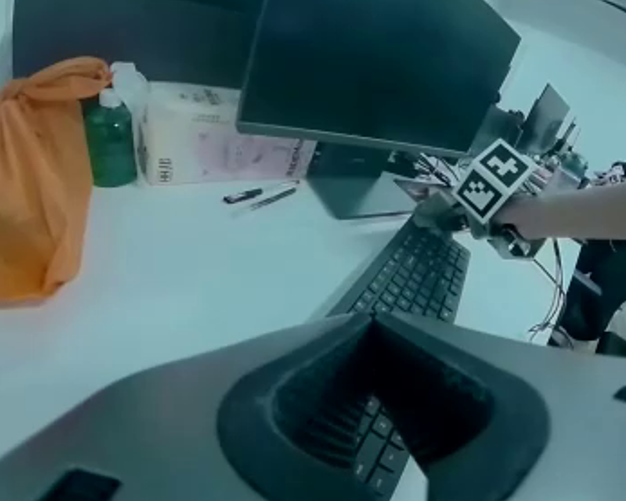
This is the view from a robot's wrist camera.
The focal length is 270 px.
<question>State how much farther from the camera the surface at 596,35 is than the surface at 136,94.</question>
<answer>Close to 1.462 m.</answer>
<question>Please tell me the depth of the surface at 406,157 as seen from the camera.</question>
<answer>Approximately 0.676 m.</answer>
<question>How far does the camera sit from the surface at 255,92?</question>
<answer>Approximately 0.304 m.</answer>
<question>Tell me how far into the scene the surface at 152,118 sits, measured from the camera.</question>
<answer>That's 0.319 m.</answer>
